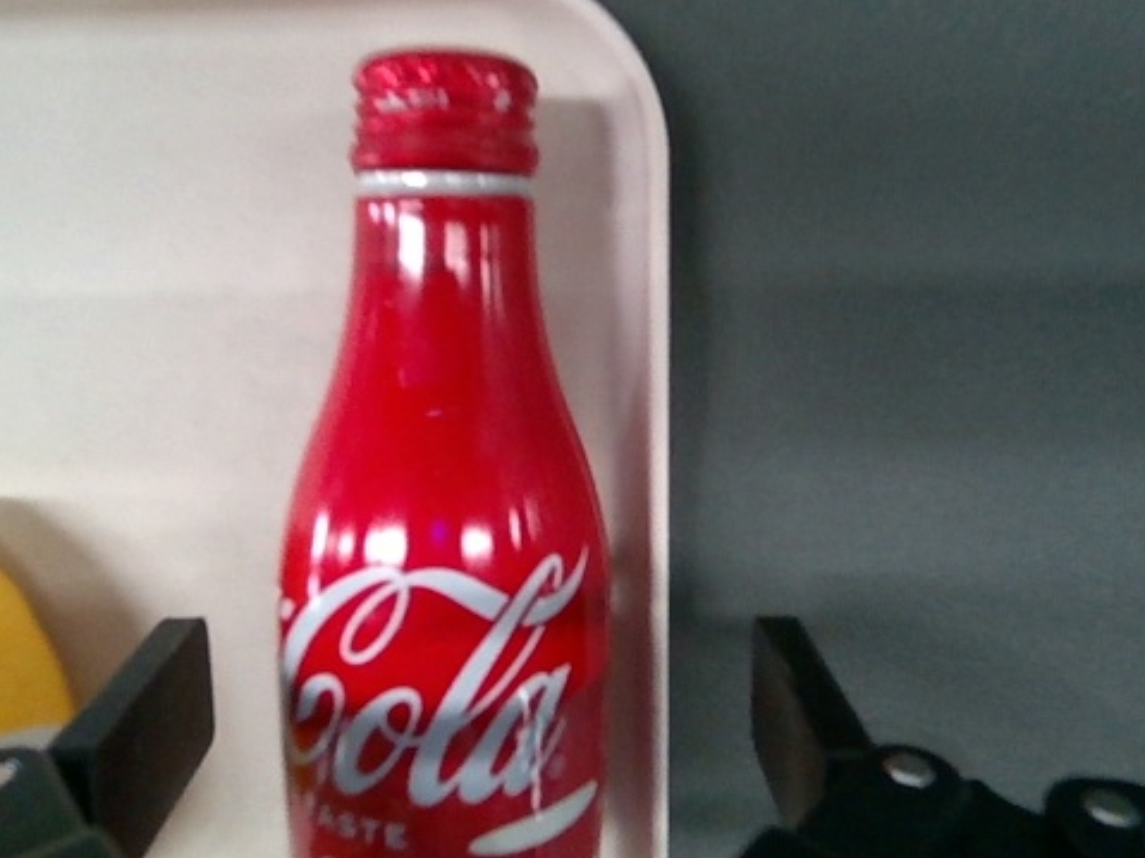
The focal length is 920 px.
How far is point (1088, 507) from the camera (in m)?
0.174
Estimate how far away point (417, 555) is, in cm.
12.8
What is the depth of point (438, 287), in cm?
13.6
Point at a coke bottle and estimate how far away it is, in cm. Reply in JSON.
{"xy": [448, 534], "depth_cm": 12.9}
